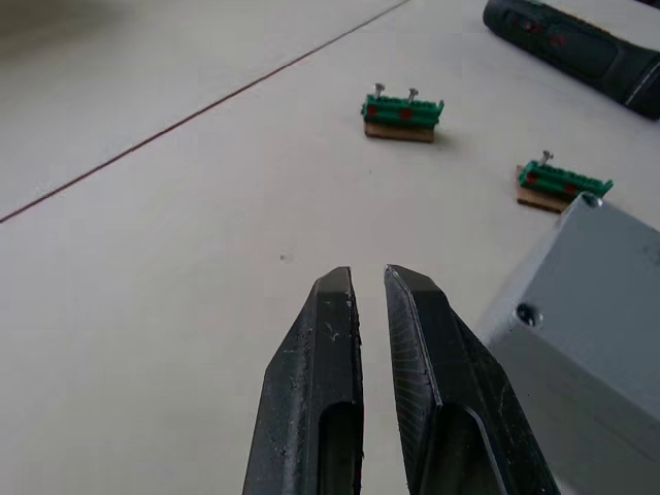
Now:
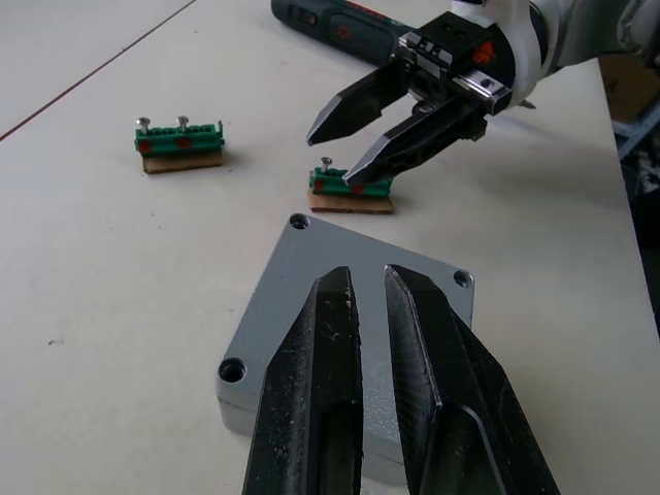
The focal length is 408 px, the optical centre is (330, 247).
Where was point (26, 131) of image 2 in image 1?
[268, 82]
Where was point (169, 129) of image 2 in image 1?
[396, 99]
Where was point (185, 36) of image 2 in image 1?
[400, 26]
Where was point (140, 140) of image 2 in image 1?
[369, 104]
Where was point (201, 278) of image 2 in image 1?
[412, 237]
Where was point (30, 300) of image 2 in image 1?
[268, 218]
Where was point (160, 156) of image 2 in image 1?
[380, 122]
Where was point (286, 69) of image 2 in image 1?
[492, 70]
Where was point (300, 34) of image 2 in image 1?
[506, 40]
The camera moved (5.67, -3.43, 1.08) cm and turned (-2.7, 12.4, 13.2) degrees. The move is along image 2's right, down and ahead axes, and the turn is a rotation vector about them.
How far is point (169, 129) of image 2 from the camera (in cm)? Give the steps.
Same point in image 1: (396, 99)
Lens distortion: small
With the camera's turn undone = (396, 99) rotated by (2.7, -12.4, -13.2) degrees = (270, 76)
Parallax in x = 270 - 169 = 101 px
Pixels from centre = 270 - 330 = -60 px
Depth = (focal length · move right - pixels from centre · move ahead) / parallax = (408 · 5.67 - (-60) · 1.08) / 101 = (2313.36 - (-64.8)) / 101 = 2378.16 / 101 = 23.5 cm
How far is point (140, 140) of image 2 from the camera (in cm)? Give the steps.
Same point in image 1: (369, 104)
Lens distortion: small
With the camera's turn undone = (369, 104) rotated by (2.7, -12.4, -13.2) degrees = (244, 85)
Parallax in x = 244 - 140 = 104 px
Pixels from centre = 244 - 330 = -86 px
Depth = (focal length · move right - pixels from centre · move ahead) / parallax = (408 · 5.67 - (-86) · 1.08) / 104 = (2313.36 - (-92.88)) / 104 = 2406.24 / 104 = 23.1 cm
